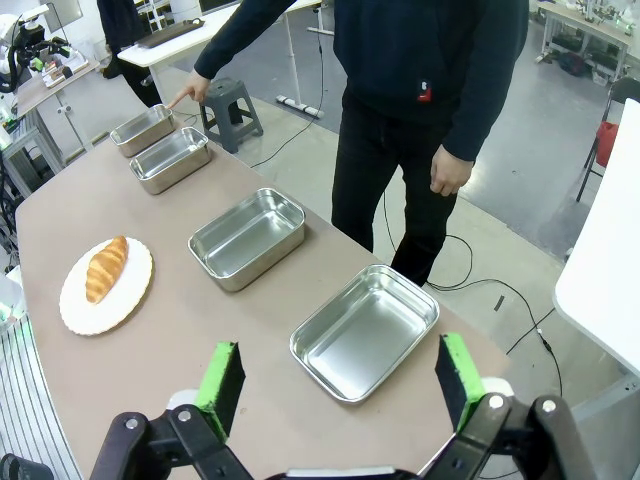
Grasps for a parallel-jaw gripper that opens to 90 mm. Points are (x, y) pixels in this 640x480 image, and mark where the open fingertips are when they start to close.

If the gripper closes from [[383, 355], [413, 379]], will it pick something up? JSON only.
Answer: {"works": true}

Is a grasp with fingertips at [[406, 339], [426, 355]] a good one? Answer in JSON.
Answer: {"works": true}

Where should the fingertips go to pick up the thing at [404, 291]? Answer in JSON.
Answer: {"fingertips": [[313, 308], [352, 321]]}

